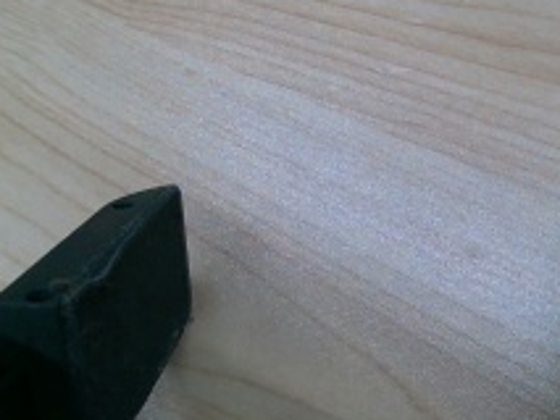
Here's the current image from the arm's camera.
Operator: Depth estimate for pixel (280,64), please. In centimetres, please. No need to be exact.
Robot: Its depth is about 13 centimetres.
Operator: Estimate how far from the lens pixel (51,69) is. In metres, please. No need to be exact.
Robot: The depth is 0.14 metres.
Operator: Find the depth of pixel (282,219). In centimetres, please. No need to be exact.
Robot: The camera is 11 centimetres from pixel (282,219).
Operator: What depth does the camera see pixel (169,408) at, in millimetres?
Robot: Somewhere near 99 millimetres.
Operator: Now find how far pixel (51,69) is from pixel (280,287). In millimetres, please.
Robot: 74 millimetres or so.
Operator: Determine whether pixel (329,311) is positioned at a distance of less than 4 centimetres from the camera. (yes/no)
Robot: No.
